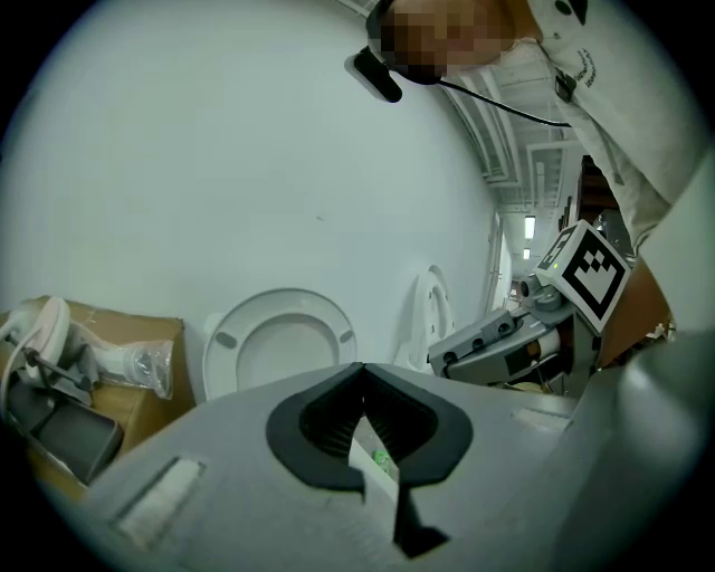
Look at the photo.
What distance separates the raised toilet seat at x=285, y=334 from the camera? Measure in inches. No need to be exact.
about 13 inches
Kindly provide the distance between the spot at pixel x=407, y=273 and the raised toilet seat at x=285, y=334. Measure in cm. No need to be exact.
about 73 centimeters
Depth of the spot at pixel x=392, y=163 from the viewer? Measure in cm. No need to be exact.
about 72 centimeters
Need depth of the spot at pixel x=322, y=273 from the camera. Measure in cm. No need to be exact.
about 59 centimeters
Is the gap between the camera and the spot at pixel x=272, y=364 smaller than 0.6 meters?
yes
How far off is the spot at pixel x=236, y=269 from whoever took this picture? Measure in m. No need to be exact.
about 0.42 meters
